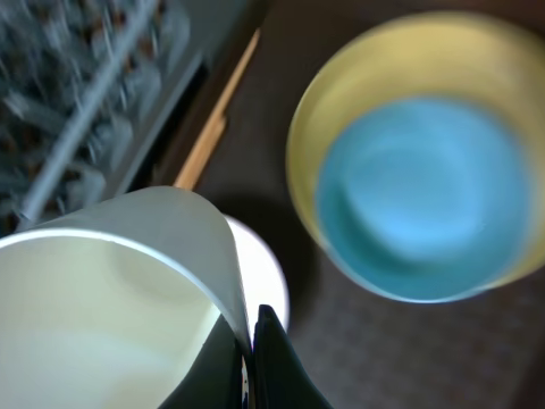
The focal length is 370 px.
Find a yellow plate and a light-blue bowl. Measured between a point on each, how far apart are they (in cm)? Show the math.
Yellow plate: pixel (457, 55), depth ≈ 24.9 cm
Light-blue bowl: pixel (424, 193), depth ≈ 25.4 cm
Offset in the image plane ≈ 9.7 cm
Depth offset = 25.4 - 24.9 = 0.5 cm
Total distance = √(offset in the image plane² + depth offset²) = √(9.7² + 0.5²) = 9.7 cm
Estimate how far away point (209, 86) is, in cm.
29.4
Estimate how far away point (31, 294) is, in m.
0.115
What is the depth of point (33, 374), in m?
0.112
